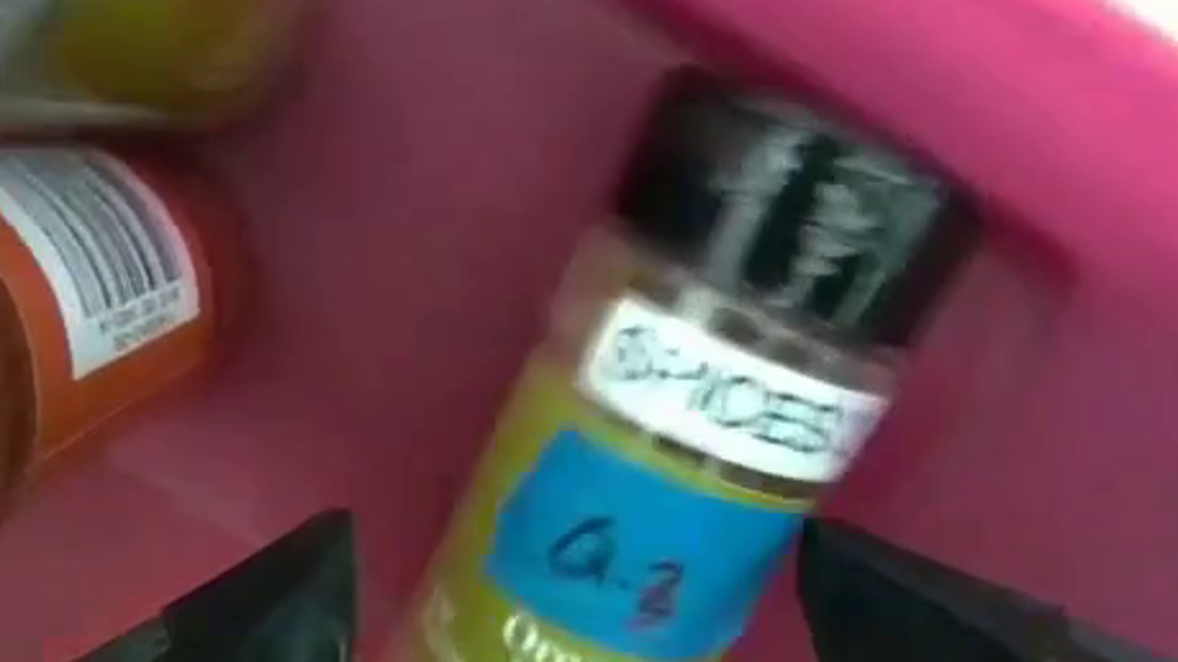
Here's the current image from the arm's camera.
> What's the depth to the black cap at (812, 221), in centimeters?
9.0 centimeters from the camera.
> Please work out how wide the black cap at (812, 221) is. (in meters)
Just about 0.020 meters.
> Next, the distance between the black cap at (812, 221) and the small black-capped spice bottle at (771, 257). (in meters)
They're about 0.006 meters apart.
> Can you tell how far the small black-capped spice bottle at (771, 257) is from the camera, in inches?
Looks like 3.6 inches.
